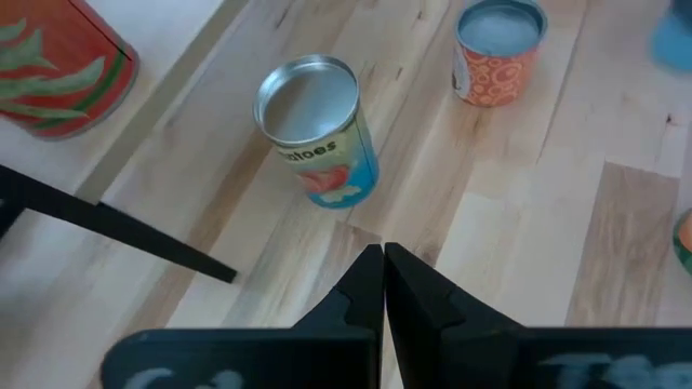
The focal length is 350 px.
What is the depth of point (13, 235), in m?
0.348
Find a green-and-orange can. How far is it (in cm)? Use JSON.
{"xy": [68, 61], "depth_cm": 15.5}
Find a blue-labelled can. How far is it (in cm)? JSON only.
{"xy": [308, 112], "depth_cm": 20.9}
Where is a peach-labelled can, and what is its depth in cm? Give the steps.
Position in the image: (501, 25)
Opposite edges: (454, 49), (536, 55)
Apparent size = √((536 - 454)² + (55 - 49)²) = 82 px
Actual size ≈ 5.8 cm
Depth = focal length · actual size / apparent size = 350 · 5.8 / 82 = 24.8 cm
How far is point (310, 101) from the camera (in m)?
0.212
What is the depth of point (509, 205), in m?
0.261
